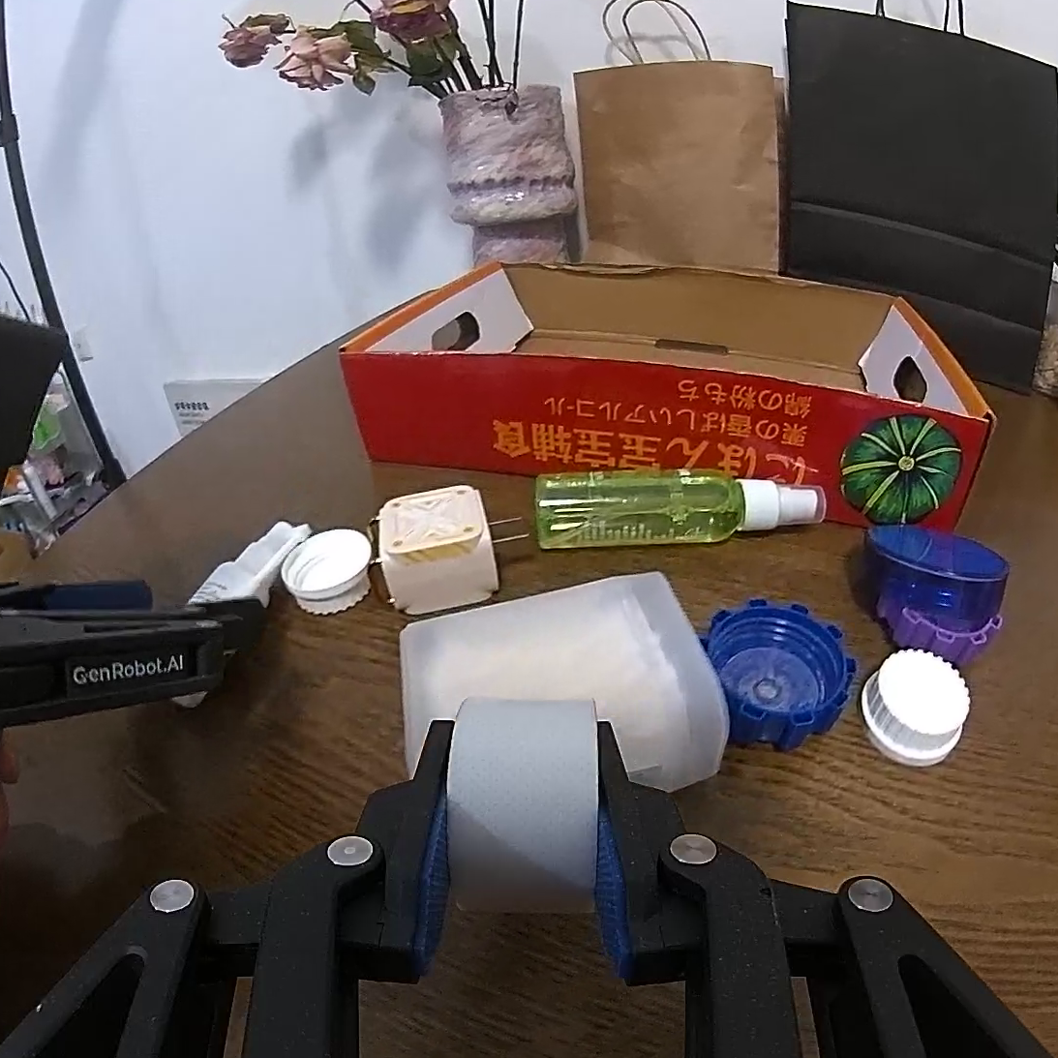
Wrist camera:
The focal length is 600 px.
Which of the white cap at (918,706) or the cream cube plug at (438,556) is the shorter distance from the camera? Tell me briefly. the white cap
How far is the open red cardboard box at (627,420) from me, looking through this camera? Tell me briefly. That's 26.1 centimetres.
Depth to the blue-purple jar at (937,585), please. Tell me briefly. Looks like 17.6 centimetres.
